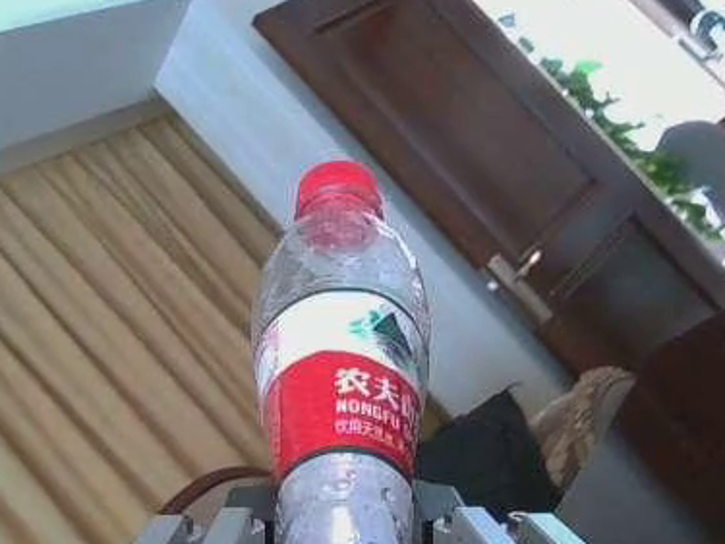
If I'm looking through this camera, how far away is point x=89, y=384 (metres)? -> 2.41
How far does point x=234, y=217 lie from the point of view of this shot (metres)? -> 3.15
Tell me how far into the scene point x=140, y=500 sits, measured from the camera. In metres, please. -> 2.29
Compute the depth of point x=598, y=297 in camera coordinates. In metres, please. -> 2.38
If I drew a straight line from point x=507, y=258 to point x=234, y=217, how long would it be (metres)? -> 1.29
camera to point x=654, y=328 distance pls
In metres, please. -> 2.42
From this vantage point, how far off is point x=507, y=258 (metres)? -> 2.30
